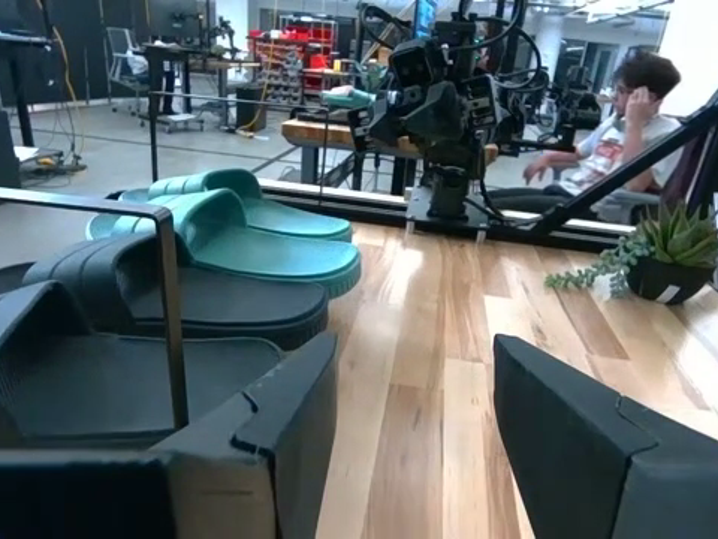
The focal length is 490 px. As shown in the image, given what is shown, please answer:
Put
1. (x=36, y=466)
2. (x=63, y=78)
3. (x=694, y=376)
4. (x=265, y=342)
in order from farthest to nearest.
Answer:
(x=63, y=78)
(x=694, y=376)
(x=265, y=342)
(x=36, y=466)

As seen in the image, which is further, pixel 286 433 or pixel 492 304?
pixel 492 304

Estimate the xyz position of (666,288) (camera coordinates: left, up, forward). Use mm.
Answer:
(-374, -23, 570)

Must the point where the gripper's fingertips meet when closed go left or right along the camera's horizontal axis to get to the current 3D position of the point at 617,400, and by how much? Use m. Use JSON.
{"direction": "right", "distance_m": 0.024}

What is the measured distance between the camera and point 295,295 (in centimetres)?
35.9

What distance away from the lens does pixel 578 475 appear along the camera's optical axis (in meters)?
0.066

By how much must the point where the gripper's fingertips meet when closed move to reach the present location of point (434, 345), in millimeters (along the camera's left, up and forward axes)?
(-58, -52, 353)

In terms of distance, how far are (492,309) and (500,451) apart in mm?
221

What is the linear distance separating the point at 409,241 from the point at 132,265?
44.3cm

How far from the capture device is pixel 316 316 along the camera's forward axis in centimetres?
34.2

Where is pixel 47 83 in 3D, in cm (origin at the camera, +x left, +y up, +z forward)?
(271.4, 162.3, 431.1)

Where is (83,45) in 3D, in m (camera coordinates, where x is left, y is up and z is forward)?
(2.583, 2.096, 4.626)

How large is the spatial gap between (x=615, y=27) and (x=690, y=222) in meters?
4.002

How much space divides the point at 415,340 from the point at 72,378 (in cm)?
28.8

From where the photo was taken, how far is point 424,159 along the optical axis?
75.0cm

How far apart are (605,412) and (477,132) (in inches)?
25.85

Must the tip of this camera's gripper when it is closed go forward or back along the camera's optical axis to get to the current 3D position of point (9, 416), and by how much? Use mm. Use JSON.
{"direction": "forward", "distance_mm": 113}

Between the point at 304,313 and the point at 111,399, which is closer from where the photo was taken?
the point at 111,399

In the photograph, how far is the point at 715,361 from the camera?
1.540ft

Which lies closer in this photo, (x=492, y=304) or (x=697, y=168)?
(x=492, y=304)

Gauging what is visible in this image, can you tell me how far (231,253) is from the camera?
421mm

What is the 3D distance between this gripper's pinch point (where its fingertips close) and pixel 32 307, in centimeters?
23.6

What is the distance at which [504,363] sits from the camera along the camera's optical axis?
0.094 m

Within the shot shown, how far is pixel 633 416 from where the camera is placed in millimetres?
65

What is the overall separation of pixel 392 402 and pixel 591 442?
1.083 feet

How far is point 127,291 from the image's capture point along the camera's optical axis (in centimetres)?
32.9

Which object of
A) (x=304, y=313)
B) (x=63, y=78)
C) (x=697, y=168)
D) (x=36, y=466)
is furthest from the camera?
(x=63, y=78)
